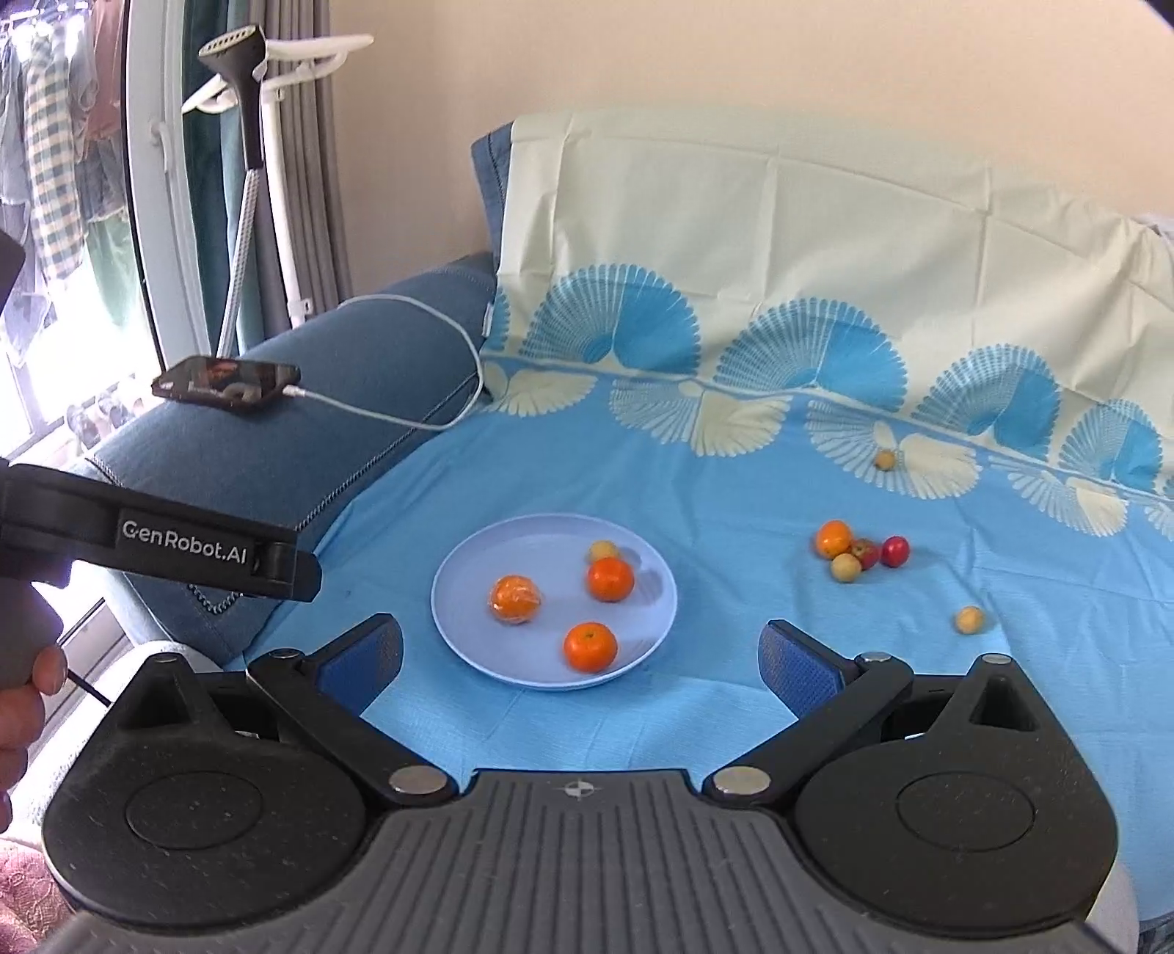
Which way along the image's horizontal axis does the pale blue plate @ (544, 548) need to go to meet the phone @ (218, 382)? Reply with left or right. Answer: left
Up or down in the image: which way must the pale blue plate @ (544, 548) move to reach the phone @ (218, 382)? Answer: up
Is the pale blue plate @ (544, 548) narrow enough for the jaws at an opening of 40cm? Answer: yes
